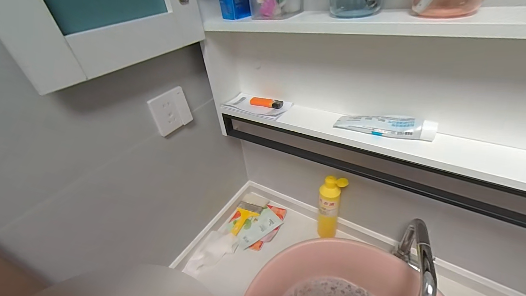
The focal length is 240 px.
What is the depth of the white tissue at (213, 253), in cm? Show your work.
Opposite edges: (230, 233), (194, 277)
Real span ≈ 16.9 cm
Span in the image = √((230 − 194)² + (277 − 233)²) = 57 px
Depth = focal length × real span / span in the image = 240 × 16.9 / 57 = 71.2 cm
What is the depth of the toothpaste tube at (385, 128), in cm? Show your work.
Opposite edges: (335, 121), (437, 130)
Real span ≈ 18.8 cm
Span in the image = √((437 − 335)² + (130 − 121)²) = 102 px
Depth = focal length × real span / span in the image = 240 × 18.8 / 102 = 44.2 cm
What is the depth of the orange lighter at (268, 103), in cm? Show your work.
Opposite edges: (250, 100), (283, 105)
Real span ≈ 8.1 cm
Span in the image = √((283 − 250)² + (105 − 100)²) = 33 px
Depth = focal length × real span / span in the image = 240 × 8.1 / 33 = 58.9 cm
